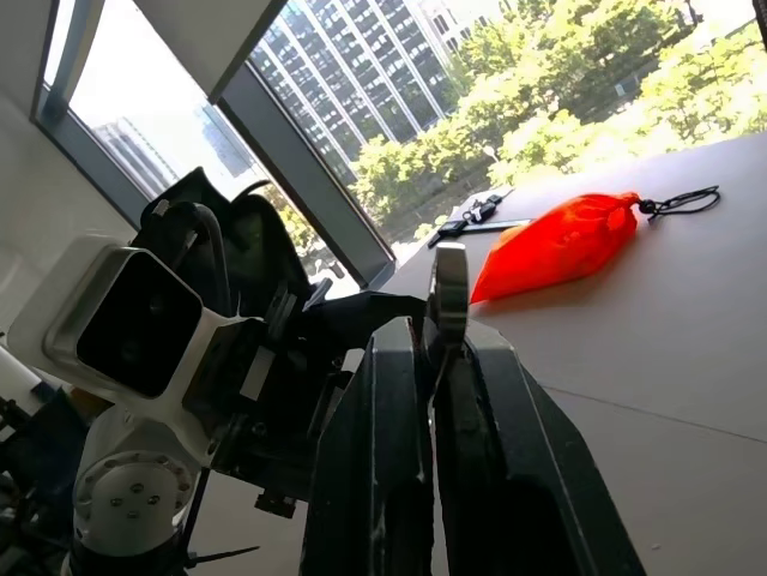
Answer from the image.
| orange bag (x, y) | (557, 246) |
